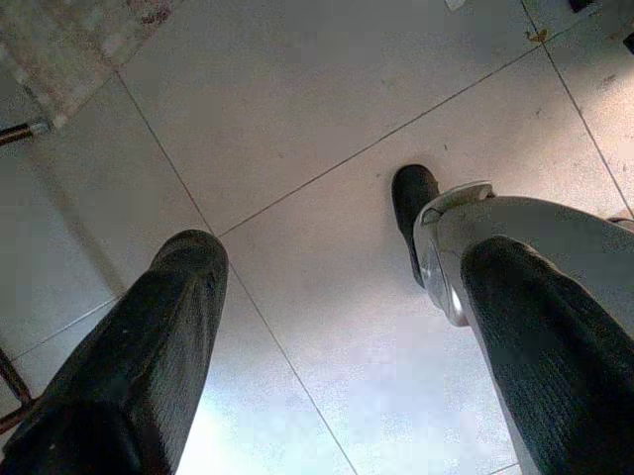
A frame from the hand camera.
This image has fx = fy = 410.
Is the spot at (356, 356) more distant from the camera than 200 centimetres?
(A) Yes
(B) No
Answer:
B
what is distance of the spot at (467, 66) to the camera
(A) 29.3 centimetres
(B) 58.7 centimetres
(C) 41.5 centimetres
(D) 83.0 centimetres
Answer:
B
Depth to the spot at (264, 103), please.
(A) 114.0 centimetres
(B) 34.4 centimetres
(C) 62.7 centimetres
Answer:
C
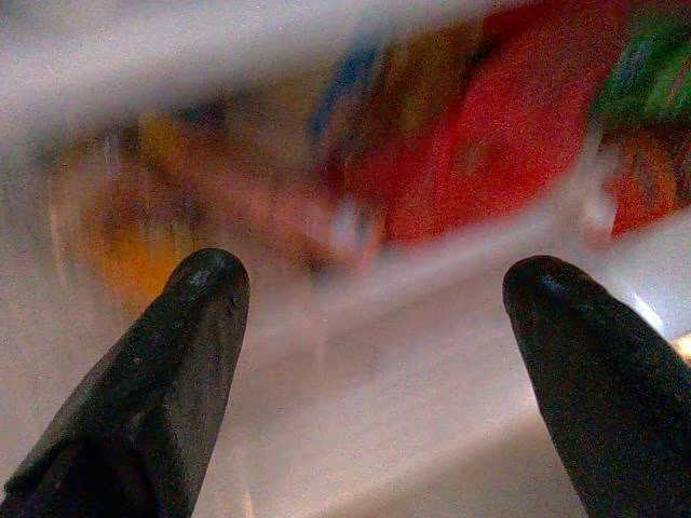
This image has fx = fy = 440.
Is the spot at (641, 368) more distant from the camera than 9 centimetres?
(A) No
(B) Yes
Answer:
A
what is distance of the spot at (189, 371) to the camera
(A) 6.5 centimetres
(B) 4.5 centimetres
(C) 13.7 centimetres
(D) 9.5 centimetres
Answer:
A
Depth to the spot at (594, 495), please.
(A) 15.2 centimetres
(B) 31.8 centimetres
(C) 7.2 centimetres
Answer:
C
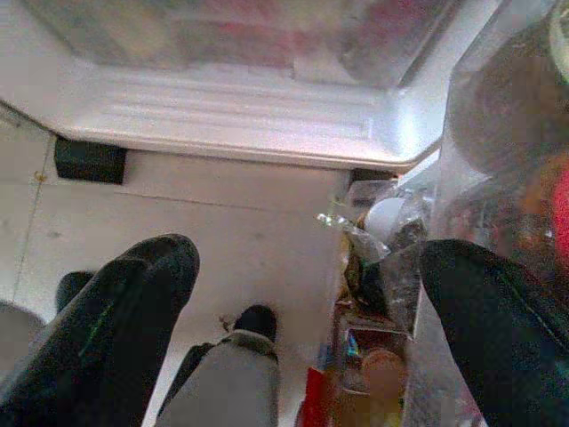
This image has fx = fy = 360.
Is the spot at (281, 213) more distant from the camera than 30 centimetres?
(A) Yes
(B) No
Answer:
A
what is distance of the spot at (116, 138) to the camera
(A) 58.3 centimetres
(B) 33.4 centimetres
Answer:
A
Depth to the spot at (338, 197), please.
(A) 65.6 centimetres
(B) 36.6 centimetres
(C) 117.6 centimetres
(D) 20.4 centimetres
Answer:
A
